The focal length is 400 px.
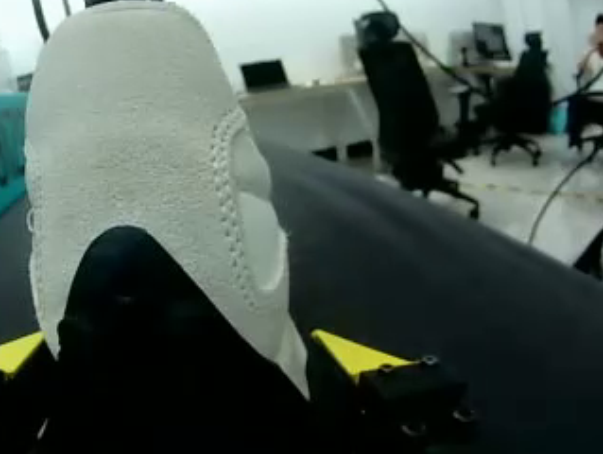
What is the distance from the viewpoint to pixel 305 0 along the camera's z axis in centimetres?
306.4

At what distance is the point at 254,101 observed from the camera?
2612mm

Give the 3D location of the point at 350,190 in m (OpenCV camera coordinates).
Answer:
(0.043, -0.030, 0.340)

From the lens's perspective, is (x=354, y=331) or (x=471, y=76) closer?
(x=354, y=331)

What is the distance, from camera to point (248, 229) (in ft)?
0.290

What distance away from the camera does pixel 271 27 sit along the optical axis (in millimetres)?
3020

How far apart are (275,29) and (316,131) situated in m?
0.938

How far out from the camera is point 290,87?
2.673m

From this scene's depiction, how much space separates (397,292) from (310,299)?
41mm

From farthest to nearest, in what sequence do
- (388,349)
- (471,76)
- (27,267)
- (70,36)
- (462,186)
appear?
1. (471,76)
2. (462,186)
3. (27,267)
4. (388,349)
5. (70,36)

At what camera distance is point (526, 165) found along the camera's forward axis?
2.910m

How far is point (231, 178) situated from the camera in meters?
0.081

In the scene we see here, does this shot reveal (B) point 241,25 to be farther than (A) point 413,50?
Yes

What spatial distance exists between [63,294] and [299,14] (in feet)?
11.496

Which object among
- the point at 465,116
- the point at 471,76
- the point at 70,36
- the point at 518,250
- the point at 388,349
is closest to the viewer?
the point at 70,36

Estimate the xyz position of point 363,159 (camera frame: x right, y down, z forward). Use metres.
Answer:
(0.583, -0.591, 3.593)

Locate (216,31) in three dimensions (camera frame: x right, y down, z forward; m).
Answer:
(-0.611, -1.558, 2.864)

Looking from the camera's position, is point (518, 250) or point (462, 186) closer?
point (518, 250)

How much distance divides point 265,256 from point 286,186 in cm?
28.0

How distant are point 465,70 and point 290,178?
152.78 inches

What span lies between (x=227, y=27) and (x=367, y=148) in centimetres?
165.2

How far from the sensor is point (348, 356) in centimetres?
9.4

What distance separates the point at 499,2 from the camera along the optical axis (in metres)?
3.873
